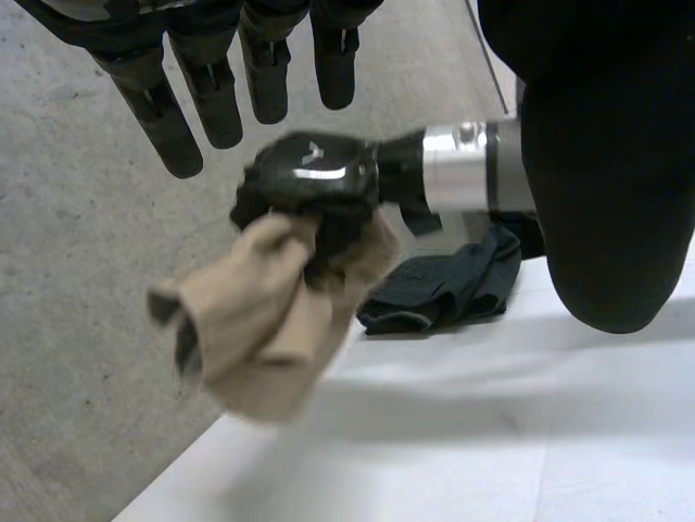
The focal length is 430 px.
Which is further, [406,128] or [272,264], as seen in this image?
[406,128]

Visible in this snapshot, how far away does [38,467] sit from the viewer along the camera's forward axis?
1.733 ft

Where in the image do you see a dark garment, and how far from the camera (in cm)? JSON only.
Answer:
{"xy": [445, 288], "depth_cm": 60.7}

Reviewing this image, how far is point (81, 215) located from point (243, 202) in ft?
1.345

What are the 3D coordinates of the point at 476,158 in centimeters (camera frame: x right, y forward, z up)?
(9.0, 30.1, 7.5)

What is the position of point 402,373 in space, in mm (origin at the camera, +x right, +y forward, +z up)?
(73, 584, -149)

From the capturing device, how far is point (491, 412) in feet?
1.424

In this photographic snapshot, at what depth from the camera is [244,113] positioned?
92.1cm

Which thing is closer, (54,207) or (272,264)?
(272,264)

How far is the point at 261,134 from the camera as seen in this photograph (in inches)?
37.41

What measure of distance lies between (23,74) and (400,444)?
71.5 cm

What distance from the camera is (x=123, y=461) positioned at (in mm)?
601

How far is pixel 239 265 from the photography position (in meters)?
0.304

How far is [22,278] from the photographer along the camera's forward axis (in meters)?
0.556

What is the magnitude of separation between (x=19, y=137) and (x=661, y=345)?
2.705 ft

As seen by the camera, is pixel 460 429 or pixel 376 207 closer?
pixel 376 207

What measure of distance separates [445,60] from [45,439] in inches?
79.12

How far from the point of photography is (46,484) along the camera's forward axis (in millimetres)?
530
